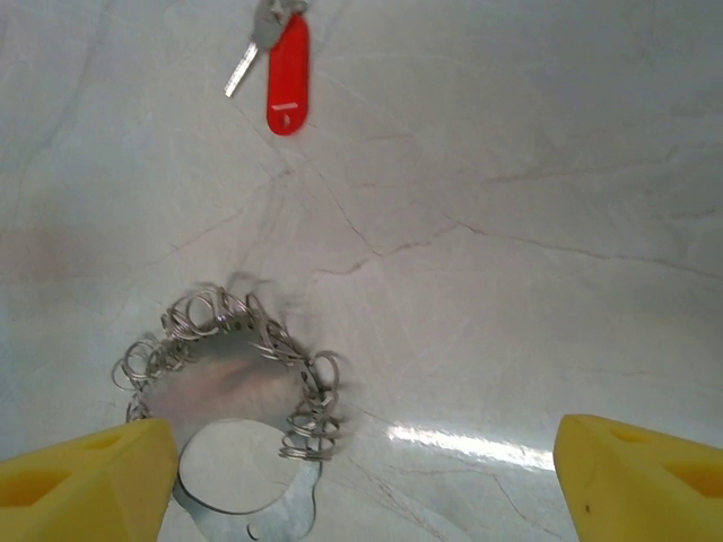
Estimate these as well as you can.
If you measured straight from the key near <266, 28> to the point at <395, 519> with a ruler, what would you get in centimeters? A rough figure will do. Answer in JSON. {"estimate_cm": 21}
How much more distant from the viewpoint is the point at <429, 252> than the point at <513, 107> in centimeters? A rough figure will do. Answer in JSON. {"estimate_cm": 2}
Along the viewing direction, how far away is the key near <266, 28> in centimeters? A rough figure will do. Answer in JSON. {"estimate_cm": 19}
